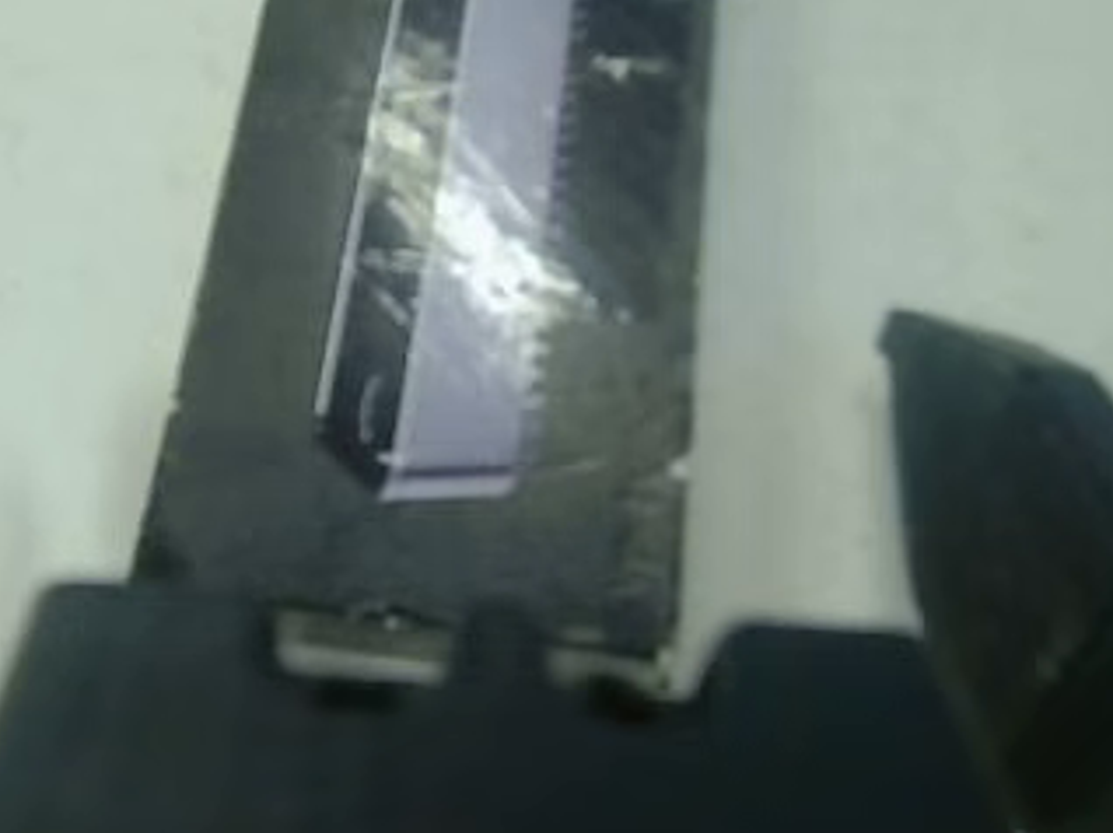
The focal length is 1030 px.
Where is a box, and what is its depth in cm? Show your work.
Position in the image: (432, 411)
Endpoints: (218, 205), (697, 229)
Apparent size = √((697 - 218)² + (229 - 205)²) = 480 px
Physical size ≈ 5.1 cm
Distance from the camera = focal length × physical size / apparent size = 1030 × 5.1 / 480 = 10.9 cm
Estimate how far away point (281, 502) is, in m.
0.098
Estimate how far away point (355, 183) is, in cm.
11.1
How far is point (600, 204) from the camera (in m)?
0.107
